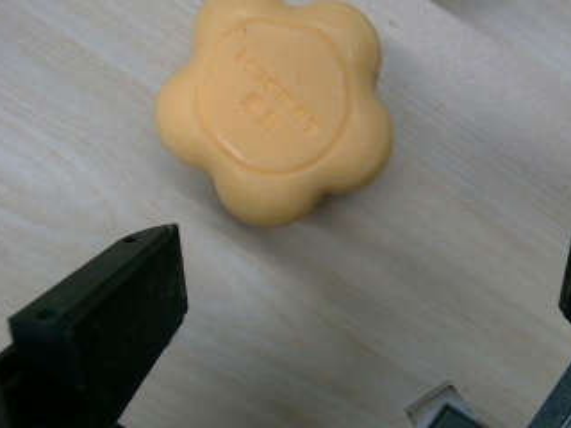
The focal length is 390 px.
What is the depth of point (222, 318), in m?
0.139
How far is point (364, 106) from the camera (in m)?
0.099
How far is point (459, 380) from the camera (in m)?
0.145
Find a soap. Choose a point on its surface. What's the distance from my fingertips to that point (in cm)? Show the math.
Where the fingertips would meet: at (369, 236), depth ≈ 11.2 cm
Soap: at (272, 116), depth ≈ 9.7 cm
Ahead = object depth - fingertip depth = 9.7 - 11.2 = -1.5 cm
Right of the fingertips ≈ -2.5 cm
Down from the fingertips ≈ -3.1 cm
Total distance = sqrt(ahead^2 + right^2 + down^2) = sqrt((-1.5)^2 + (-2.5)^2 + (-3.1)^2) = 4.3 cm
